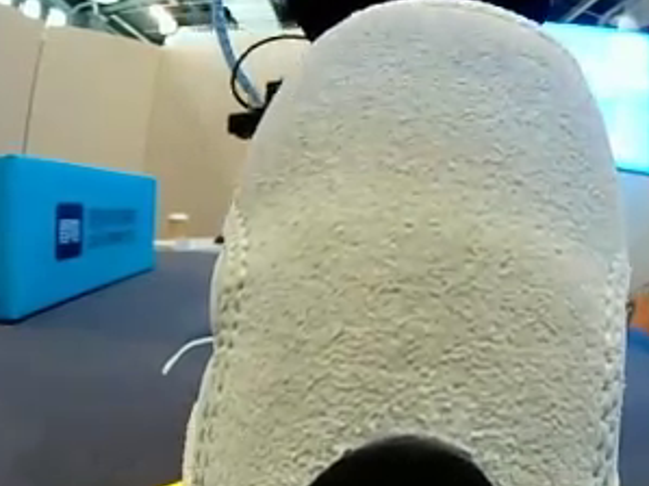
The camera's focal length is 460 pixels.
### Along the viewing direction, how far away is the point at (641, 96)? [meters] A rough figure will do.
Approx. 1.52 m.

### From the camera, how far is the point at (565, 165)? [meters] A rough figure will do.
Approx. 0.06 m.

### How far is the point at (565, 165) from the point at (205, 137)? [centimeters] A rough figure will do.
Approx. 265 cm.

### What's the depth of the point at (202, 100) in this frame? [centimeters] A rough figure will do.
Approx. 254 cm.

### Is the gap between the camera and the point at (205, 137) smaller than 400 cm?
Yep.

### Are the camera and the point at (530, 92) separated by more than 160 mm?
Nope.

